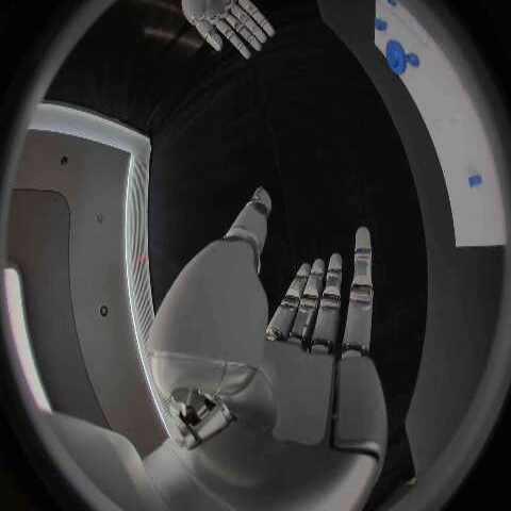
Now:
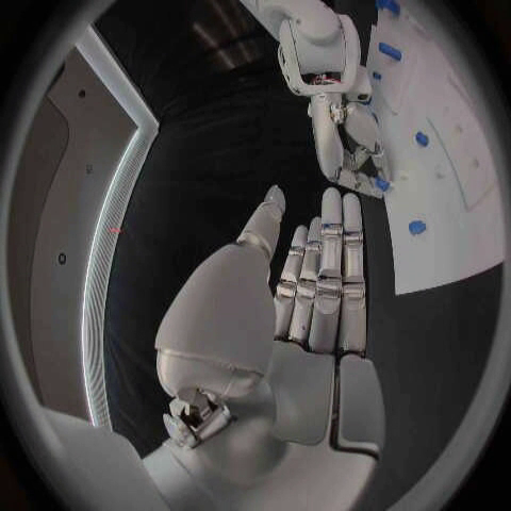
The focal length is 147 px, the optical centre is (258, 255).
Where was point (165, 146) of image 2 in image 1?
[163, 155]
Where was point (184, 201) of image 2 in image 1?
[201, 199]
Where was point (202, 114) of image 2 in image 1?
[188, 105]
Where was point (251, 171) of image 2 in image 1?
[260, 138]
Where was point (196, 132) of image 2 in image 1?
[189, 125]
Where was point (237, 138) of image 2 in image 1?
[234, 111]
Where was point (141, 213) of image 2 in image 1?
[162, 230]
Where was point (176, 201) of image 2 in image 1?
[192, 203]
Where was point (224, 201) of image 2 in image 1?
[241, 182]
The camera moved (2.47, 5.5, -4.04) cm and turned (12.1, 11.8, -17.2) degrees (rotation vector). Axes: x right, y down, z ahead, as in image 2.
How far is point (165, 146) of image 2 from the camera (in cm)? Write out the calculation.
Match in image 1: (163, 155)
Lens distortion: too large to triangulate
Estimated depth ≈ 107.6 cm
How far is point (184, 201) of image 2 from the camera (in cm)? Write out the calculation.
Match in image 1: (201, 199)
Lens distortion: too large to triangulate
Estimated depth ≈ 84.3 cm
